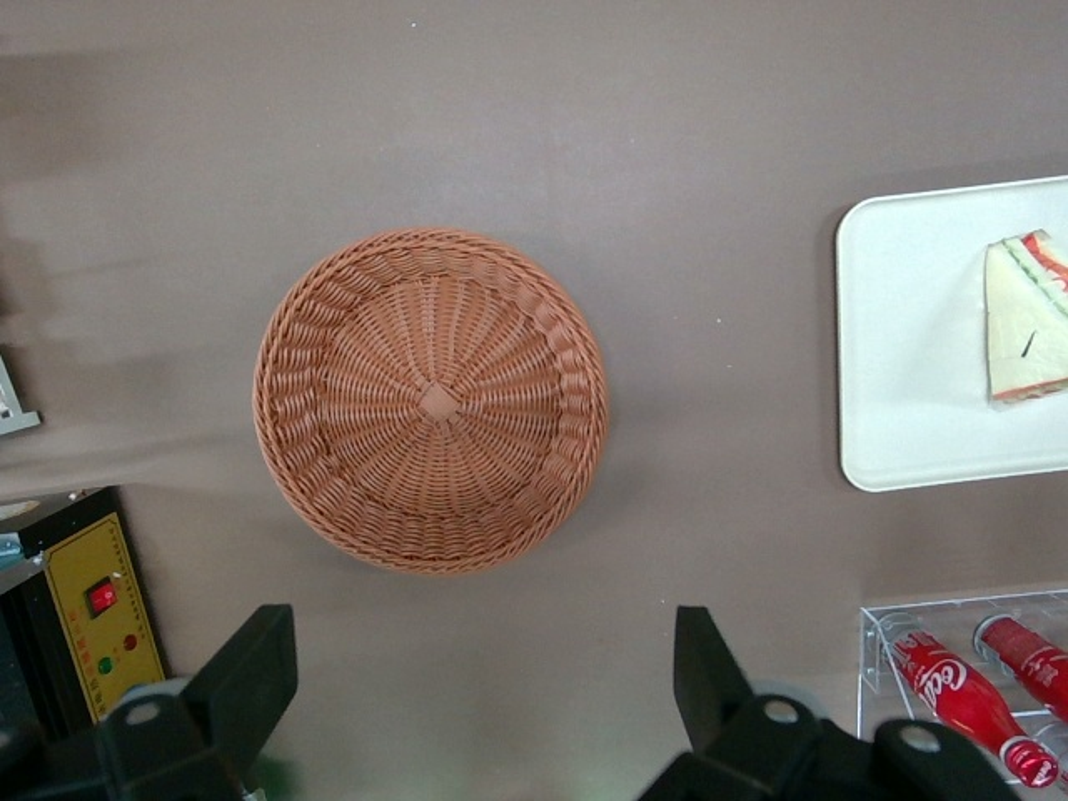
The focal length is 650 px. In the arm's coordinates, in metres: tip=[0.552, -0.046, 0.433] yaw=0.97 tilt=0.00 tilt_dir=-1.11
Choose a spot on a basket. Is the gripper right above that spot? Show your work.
Basket: at (431, 399)
Going straight down, the gripper lands at: (522, 389)
Error right in the picture ≈ -0.081 m
Error up in the picture ≈ -0.009 m
Picture right, in the arm's axes = (cos(yaw), sin(yaw)) = (cos(0.97), sin(0.97)) = (0.565, 0.825)
Picture up, in the arm's axes = (-sin(yaw), cos(yaw)) = (-0.825, 0.565)
Move = error right × picture right + error up × picture up = -0.081 × (0.565, 0.825) + (-0.009) × (-0.825, 0.565) = (-0.038, -0.072) m
Goal = tip + move = (0.552, -0.046) + (-0.038, -0.072) = (0.514, -0.118) m
Length of the move = √((-0.038)² + (-0.072)²) = 0.081 m
Lined up (within 0.02 m)? 0.081 ≥ 0.02, so no
